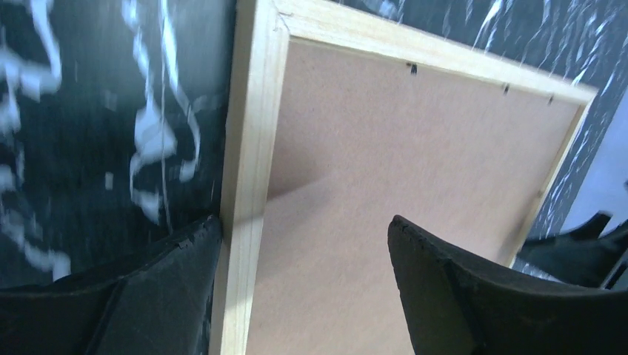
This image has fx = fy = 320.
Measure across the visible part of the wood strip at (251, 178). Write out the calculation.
True size ≈ 2.0 cm
Endpoints: (223, 175), (268, 180)
Apparent size = sqrt((268 - 223)^2 + (180 - 175)^2) = 45 px
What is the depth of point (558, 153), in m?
0.41
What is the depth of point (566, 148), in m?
0.41
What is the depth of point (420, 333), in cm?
10.7
